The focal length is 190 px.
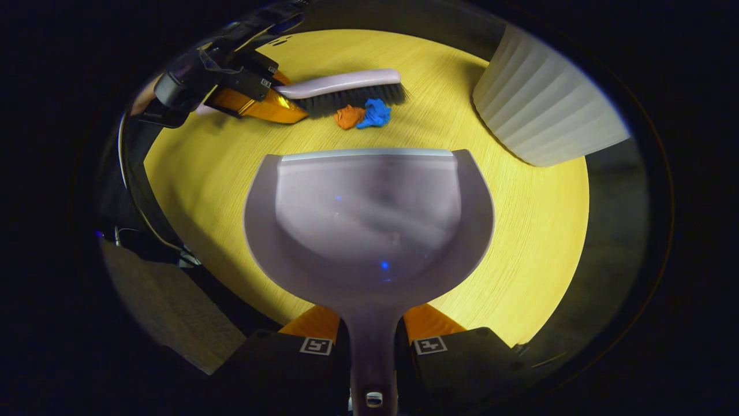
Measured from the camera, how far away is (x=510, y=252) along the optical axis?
18.4 centimetres

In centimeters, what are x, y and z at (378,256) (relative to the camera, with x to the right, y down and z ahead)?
(0.7, 4.6, 16.5)

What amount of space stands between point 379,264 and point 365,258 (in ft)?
0.04

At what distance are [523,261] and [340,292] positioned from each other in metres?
0.24

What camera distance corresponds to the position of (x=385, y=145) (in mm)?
205

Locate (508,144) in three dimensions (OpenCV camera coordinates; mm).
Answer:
(191, -106, 186)

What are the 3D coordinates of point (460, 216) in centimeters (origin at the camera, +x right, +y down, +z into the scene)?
(9.0, 0.5, 16.9)

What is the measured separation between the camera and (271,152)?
0.21 meters

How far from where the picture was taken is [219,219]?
20.0 centimetres

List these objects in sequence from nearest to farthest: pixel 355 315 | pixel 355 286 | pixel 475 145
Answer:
pixel 355 315
pixel 355 286
pixel 475 145

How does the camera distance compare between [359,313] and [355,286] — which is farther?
[355,286]

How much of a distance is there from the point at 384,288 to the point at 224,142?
0.34m

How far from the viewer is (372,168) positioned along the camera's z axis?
0.18 meters

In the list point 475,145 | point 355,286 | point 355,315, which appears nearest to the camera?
point 355,315

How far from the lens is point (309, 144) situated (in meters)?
0.21

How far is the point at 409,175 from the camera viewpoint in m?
0.18

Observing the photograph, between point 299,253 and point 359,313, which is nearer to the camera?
point 359,313

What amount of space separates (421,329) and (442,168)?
6.52 inches

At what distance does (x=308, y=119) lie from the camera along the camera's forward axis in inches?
8.43

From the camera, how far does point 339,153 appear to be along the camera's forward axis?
0.18 m

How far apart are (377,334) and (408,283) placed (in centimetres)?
6.4

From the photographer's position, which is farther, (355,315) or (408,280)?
(408,280)

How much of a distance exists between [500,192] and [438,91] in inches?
7.72
